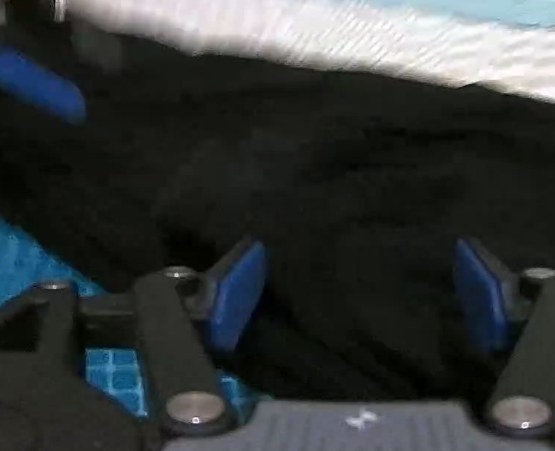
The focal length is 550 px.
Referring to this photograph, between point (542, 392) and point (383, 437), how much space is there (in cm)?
2.1

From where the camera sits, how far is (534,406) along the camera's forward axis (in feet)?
0.188

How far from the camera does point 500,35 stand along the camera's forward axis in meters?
0.378

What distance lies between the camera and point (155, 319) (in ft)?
0.277

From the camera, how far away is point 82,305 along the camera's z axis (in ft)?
0.305

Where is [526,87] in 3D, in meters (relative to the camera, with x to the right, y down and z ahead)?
(0.154, -0.083, 0.310)

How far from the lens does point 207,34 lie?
440 millimetres

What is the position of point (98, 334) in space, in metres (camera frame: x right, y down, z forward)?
(-0.031, 0.020, 0.093)

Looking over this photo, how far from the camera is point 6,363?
68 mm

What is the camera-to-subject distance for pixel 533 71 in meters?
0.324

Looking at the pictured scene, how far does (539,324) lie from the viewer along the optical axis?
7.5 cm

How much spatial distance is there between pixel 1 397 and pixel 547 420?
0.064m

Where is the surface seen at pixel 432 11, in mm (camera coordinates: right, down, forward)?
(131, -181, 434)

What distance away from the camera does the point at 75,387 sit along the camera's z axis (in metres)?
0.065
